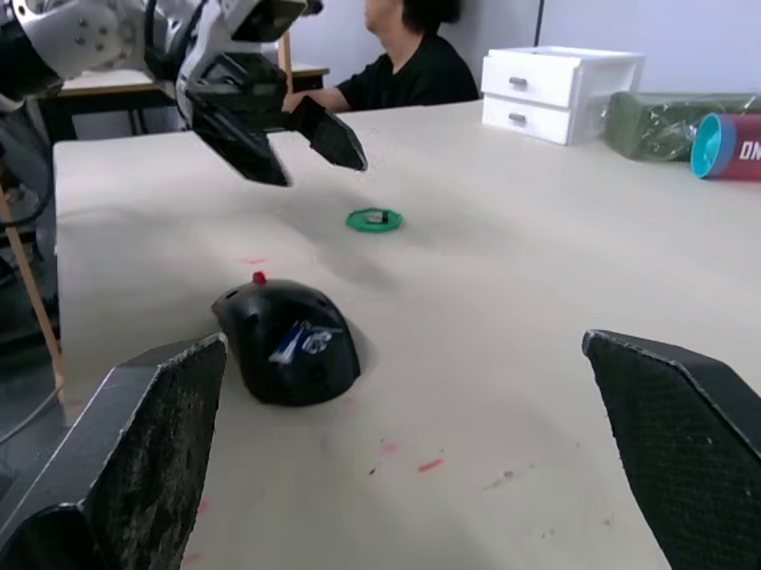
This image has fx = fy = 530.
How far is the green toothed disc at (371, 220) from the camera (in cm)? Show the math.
Real span ≈ 4.7 cm
Edges: (347, 220), (403, 220)
Apparent span = 403 - 347 = 56 px
Depth = focal length × real span / apparent span = 530 × 4.7 / 56 = 44.5 cm
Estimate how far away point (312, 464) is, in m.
0.218
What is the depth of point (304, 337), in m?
0.255
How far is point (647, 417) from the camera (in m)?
0.082
